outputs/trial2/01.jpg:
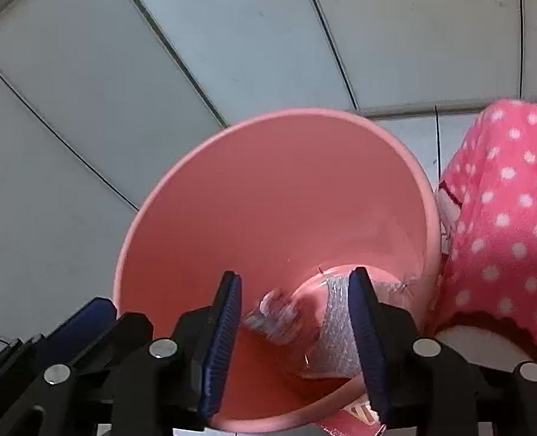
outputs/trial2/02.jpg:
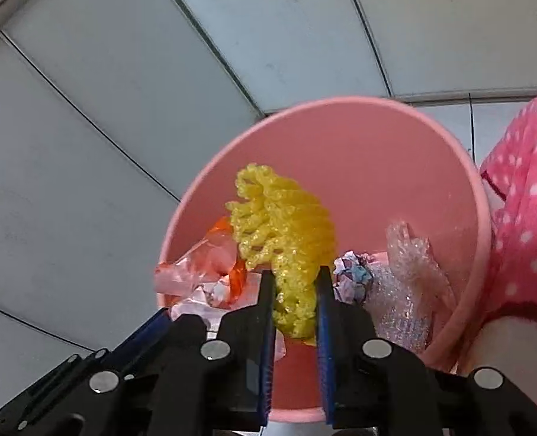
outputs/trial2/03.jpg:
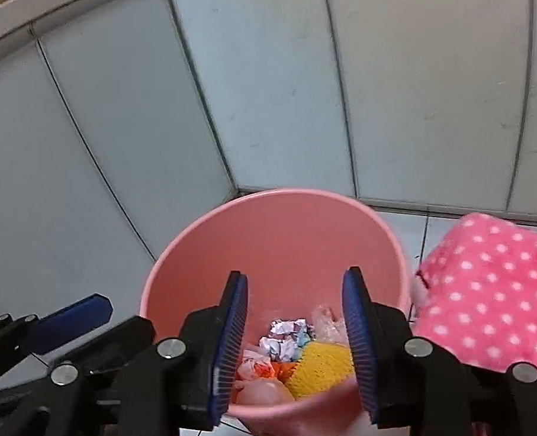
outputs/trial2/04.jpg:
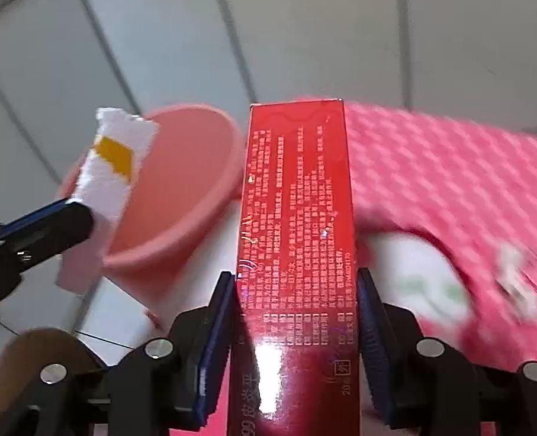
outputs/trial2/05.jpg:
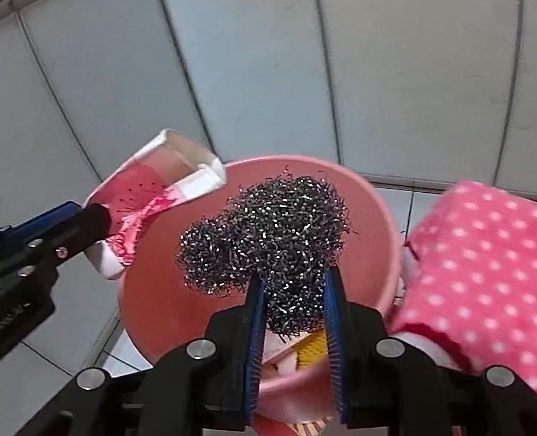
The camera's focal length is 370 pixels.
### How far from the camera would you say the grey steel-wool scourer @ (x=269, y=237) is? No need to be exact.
About 0.13 m.

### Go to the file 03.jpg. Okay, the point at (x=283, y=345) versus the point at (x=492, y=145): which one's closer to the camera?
The closer one is the point at (x=283, y=345).

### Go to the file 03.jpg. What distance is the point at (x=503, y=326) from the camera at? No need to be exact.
It's roughly 0.20 m from the lens.

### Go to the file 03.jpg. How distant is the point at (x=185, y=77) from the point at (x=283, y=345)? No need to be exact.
About 0.68 m apart.

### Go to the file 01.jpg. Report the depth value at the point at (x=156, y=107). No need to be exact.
0.78 m or so.

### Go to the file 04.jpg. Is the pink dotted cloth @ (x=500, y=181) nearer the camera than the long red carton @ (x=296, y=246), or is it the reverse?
It looks like the long red carton is nearer.

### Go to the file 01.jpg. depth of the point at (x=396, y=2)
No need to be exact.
I'd estimate 0.55 m.

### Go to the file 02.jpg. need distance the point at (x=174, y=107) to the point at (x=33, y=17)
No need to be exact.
My estimate is 0.37 m.

